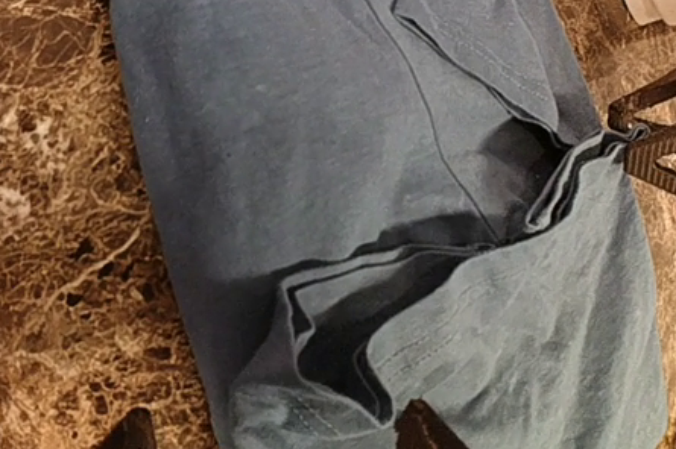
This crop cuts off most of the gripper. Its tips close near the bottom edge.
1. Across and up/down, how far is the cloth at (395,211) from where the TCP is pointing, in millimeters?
right: 39 mm and up: 2 mm
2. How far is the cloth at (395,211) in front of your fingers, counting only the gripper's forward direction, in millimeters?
82 mm
